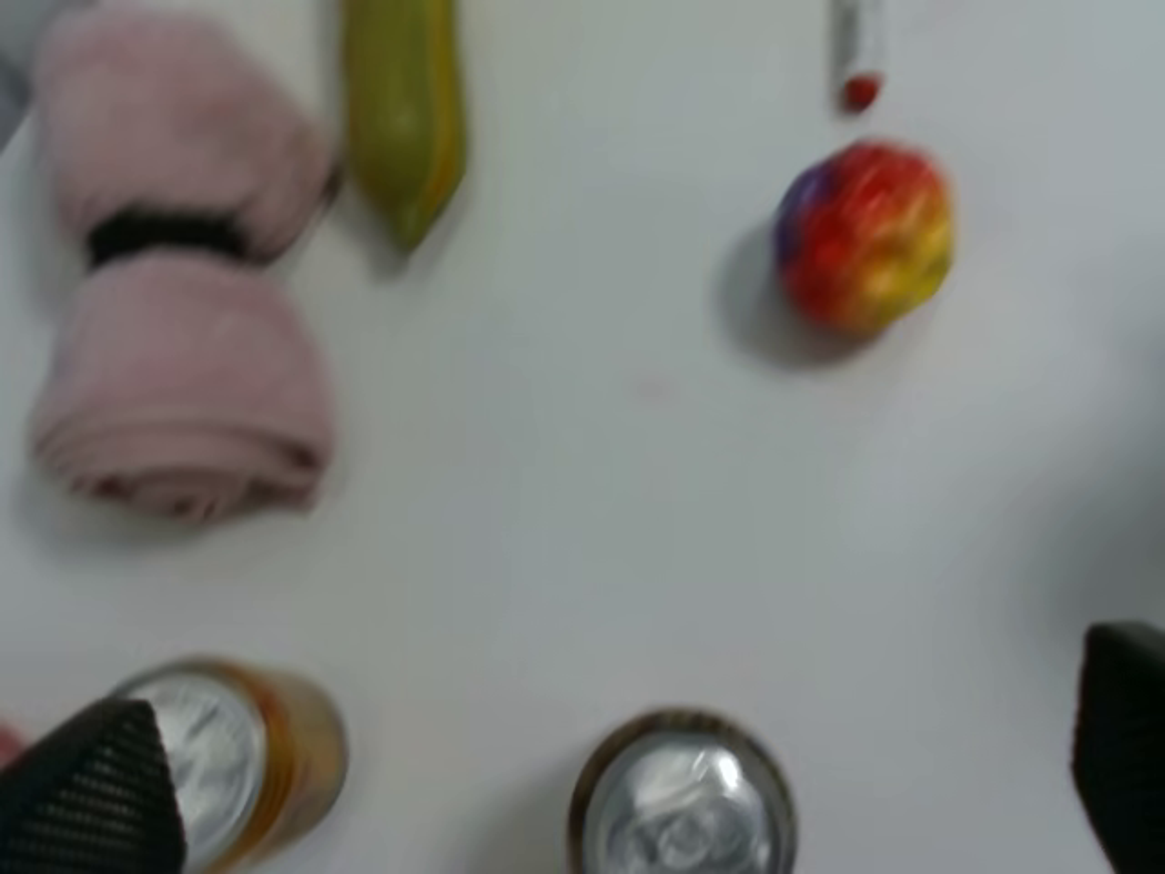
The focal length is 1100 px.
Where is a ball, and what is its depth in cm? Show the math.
Position in the image: (867, 217)
Endpoints: (785, 288), (947, 183)
Size in the image = √((947 − 785)² + (288 − 183)²) = 193 px
Actual size ≈ 6.8 cm
Distance from the camera = focal length × actual size / size in the image = 1100 × 6.8 / 193 = 38.8 cm
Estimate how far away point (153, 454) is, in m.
0.362
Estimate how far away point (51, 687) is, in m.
0.408
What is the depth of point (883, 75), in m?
0.478
